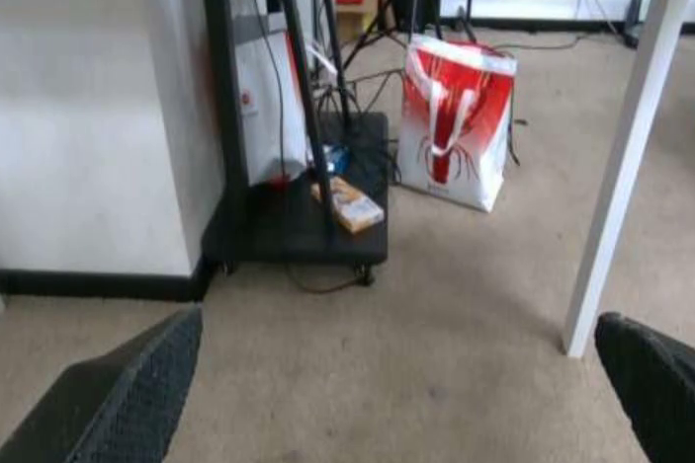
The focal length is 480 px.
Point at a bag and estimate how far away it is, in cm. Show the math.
Position in the image: (458, 84)
Edges: (402, 117), (507, 129)
Size in pixels = √((507 − 402)² + (129 − 117)²) = 106 px
Physical size ≈ 28.3 cm
Depth = focal length × physical size / size in pixels = 480 × 28.3 / 106 = 128.2 cm
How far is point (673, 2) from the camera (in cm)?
65.3
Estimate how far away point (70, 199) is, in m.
0.963
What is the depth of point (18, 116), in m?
0.887
